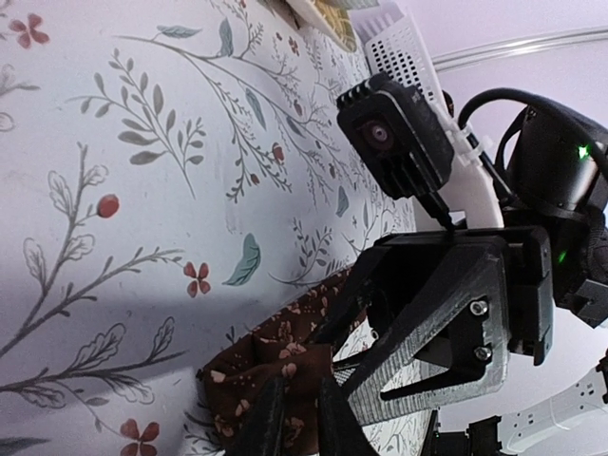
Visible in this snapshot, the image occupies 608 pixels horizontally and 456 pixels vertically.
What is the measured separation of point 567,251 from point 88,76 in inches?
10.17

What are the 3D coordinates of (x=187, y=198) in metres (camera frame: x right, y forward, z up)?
(-0.038, 0.105, 0.009)

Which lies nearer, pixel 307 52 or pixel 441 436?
pixel 307 52

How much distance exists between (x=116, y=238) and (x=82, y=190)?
1.6cm

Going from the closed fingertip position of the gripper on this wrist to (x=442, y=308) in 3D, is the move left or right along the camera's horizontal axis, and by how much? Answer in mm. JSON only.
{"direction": "right", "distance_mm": 50}

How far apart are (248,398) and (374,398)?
45 millimetres

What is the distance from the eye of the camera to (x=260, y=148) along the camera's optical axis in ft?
0.502

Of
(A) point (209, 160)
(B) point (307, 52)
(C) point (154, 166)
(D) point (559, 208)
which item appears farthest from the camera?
(B) point (307, 52)

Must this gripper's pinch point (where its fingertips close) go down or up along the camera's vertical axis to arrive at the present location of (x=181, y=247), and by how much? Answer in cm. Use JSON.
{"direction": "up", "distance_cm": 4.4}

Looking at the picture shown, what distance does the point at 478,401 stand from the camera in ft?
1.992

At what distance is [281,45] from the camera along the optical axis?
0.200m

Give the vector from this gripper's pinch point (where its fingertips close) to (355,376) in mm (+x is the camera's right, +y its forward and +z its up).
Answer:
(19, 9, -1)

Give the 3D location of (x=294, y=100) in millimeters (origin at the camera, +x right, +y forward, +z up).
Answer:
(-4, 199, 79)

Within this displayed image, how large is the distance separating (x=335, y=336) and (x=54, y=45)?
0.137 meters

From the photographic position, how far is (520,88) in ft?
1.969

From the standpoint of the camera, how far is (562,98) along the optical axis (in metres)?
0.547

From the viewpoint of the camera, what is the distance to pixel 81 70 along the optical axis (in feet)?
0.233

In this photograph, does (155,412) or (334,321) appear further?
(334,321)

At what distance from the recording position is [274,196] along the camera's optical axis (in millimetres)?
156

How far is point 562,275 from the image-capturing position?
0.162 metres

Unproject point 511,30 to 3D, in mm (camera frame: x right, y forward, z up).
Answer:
(483, 544, 441)

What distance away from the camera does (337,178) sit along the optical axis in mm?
244

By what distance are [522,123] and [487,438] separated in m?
0.485

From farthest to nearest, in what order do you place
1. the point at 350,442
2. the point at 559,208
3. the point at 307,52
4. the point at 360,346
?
the point at 307,52 > the point at 360,346 > the point at 559,208 > the point at 350,442

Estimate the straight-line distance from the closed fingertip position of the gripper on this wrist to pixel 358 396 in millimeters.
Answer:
22

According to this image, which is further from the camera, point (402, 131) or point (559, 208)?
point (559, 208)

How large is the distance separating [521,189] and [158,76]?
190 mm
